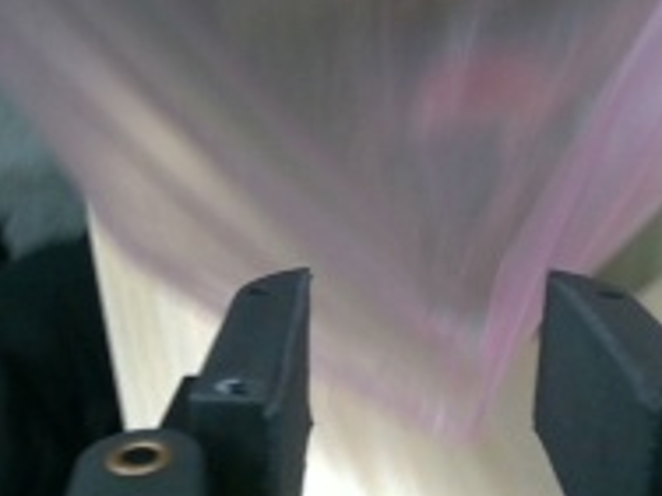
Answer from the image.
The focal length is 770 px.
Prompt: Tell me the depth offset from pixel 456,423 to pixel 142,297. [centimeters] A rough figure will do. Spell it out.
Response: seven centimetres

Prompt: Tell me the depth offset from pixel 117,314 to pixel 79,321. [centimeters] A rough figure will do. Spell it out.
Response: thirteen centimetres

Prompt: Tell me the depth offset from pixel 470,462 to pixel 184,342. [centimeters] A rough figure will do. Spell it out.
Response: six centimetres

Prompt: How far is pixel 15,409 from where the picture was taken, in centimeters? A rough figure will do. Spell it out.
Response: thirty-five centimetres

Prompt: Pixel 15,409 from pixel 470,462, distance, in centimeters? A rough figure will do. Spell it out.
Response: twenty-three centimetres

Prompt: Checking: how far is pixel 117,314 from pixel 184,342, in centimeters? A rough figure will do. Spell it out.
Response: three centimetres

